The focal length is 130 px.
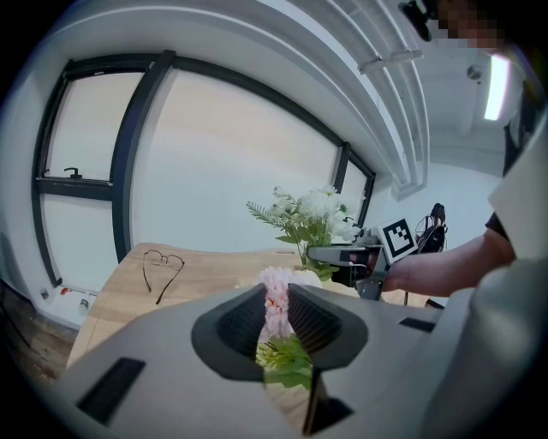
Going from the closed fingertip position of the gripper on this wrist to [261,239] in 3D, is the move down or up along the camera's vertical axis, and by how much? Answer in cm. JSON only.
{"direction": "down", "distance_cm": 11.0}

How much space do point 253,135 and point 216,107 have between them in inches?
12.38

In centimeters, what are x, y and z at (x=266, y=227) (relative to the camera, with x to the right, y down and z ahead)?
(-5.9, 6.4, 104.5)

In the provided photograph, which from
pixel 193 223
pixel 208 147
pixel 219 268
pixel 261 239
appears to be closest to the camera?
pixel 219 268

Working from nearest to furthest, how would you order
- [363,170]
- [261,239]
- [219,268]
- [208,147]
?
[219,268], [208,147], [261,239], [363,170]

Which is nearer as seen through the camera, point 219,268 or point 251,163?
point 219,268

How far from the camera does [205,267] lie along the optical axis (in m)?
0.407

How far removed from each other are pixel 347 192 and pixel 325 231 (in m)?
1.496

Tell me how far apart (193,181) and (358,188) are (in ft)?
6.120

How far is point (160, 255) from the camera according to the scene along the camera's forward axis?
1.216ft

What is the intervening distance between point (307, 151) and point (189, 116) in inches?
36.90

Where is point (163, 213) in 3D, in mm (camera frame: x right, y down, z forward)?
(-682, -36, 652)

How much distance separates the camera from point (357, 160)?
4.300 ft

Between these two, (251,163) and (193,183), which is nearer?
(193,183)

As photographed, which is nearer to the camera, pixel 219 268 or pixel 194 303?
pixel 194 303

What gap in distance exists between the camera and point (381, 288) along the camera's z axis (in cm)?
17.7

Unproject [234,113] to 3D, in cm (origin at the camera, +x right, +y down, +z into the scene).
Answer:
(-26.3, -70.2, 69.1)

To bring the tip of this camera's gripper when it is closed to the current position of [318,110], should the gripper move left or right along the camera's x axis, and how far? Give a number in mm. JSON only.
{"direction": "right", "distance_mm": 351}

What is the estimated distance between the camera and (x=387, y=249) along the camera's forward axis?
0.527 ft

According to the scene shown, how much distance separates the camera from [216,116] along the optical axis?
2.123 feet

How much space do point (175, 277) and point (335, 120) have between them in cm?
141.4

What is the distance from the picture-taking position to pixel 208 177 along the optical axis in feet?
2.420

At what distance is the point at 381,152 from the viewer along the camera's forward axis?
108.4cm

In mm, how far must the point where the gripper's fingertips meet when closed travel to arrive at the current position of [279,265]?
471

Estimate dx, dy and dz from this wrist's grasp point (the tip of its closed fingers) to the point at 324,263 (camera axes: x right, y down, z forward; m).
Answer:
(0.085, 0.027, 0.111)

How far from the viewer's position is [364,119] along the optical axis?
2.781 feet

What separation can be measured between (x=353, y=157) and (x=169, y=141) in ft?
5.527
